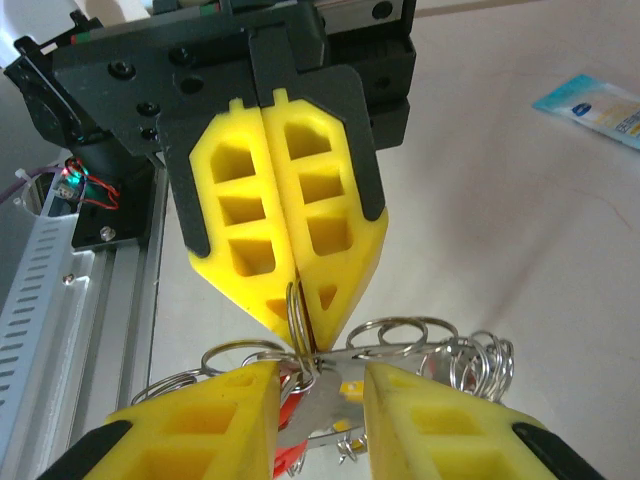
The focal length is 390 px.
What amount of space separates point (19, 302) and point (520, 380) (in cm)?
40.2

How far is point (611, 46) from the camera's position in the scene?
0.516 metres

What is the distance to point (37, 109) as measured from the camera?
1.014 feet

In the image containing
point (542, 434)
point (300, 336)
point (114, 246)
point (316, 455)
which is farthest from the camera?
point (114, 246)

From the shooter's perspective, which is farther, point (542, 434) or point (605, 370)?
point (605, 370)

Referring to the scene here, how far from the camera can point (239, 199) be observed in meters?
0.098

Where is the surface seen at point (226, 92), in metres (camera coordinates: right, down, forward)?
(-0.024, -0.039, 0.104)

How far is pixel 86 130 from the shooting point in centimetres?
32.3

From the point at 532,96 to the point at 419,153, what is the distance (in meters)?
0.173

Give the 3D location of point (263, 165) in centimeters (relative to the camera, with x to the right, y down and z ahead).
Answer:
(-1.3, -1.8, 9.6)

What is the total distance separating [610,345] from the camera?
277 mm

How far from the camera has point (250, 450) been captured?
6.1cm

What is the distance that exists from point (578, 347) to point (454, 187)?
0.567 ft

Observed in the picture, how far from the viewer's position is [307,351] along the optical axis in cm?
9.6

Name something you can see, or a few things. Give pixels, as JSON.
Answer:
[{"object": "flat silver key blade", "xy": [335, 405]}]

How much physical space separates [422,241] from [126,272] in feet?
0.862

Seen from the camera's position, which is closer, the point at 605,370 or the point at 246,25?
the point at 246,25

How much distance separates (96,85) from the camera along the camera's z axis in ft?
0.347
